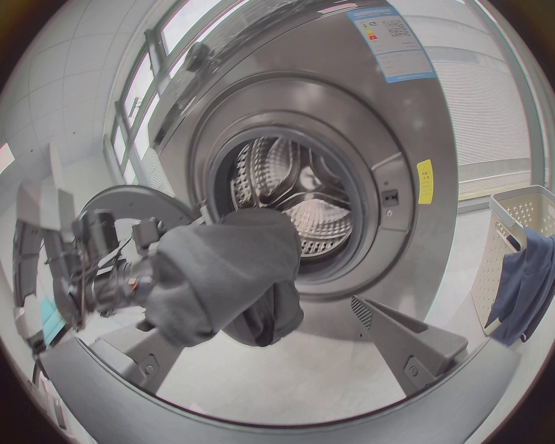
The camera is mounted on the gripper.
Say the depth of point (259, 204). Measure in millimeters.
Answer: 648
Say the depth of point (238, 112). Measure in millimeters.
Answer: 201
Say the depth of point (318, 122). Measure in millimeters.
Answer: 168
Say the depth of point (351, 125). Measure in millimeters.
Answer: 151
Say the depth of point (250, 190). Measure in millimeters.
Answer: 621
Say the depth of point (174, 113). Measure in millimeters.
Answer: 233
